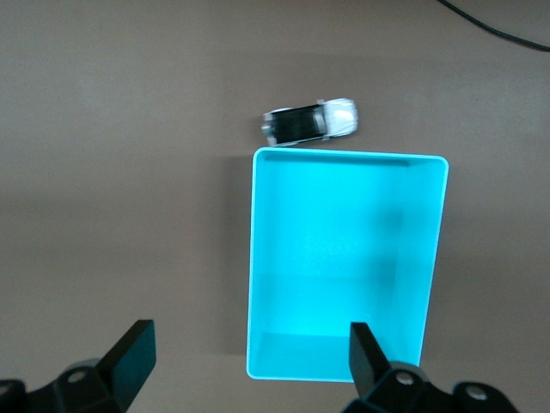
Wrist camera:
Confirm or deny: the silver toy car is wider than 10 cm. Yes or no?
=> No
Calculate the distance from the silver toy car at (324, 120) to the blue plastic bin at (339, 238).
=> Approx. 17.9 cm
